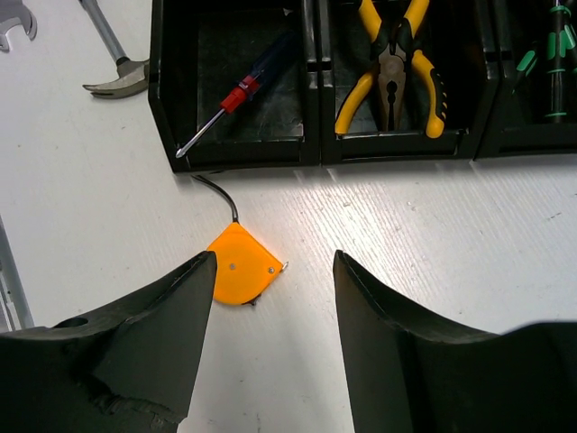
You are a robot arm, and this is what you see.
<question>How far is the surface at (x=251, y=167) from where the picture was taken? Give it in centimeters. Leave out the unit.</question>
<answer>28.3</answer>
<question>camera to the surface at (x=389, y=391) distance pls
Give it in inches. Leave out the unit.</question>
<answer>2.8</answer>
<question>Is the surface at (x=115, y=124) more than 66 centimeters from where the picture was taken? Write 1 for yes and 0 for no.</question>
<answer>0</answer>
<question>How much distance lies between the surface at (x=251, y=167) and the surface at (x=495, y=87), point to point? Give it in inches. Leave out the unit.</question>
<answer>7.2</answer>
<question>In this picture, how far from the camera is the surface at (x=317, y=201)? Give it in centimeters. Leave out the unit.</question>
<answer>30.5</answer>
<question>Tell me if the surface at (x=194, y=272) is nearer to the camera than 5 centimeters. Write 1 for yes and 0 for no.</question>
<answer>0</answer>
